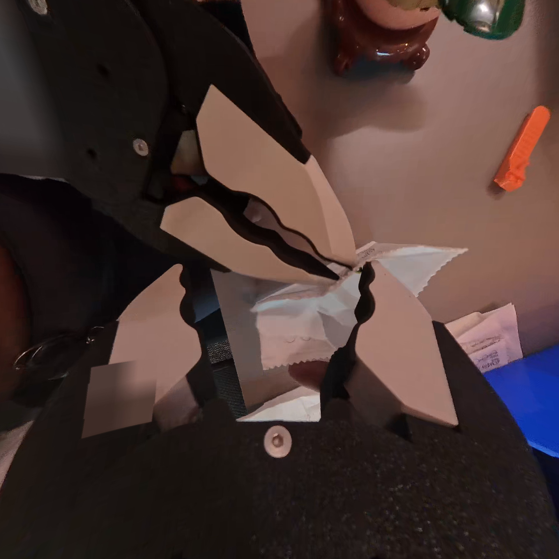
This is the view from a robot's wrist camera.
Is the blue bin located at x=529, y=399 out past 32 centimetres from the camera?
No

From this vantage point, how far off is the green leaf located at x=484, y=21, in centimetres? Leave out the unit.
8.7

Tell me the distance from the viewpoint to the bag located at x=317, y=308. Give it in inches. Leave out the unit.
5.8

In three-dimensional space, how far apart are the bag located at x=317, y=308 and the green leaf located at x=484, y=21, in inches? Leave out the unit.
5.5

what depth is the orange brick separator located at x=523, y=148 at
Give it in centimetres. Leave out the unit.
19.3

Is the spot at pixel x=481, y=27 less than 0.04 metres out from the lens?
No

